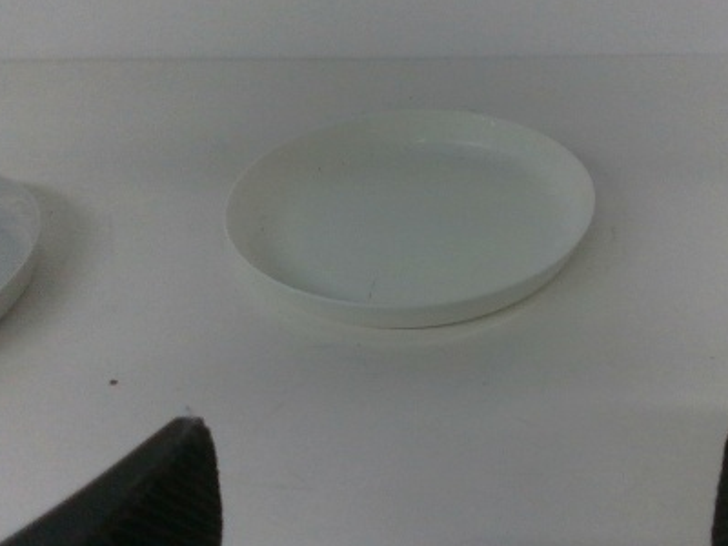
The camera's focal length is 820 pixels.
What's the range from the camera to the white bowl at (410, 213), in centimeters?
43.0 cm

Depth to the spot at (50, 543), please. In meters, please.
0.084 m

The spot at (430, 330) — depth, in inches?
14.1 in

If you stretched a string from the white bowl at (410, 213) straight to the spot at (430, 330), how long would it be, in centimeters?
9.2 cm

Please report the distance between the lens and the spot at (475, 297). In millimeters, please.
348 mm

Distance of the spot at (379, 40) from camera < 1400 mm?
Yes

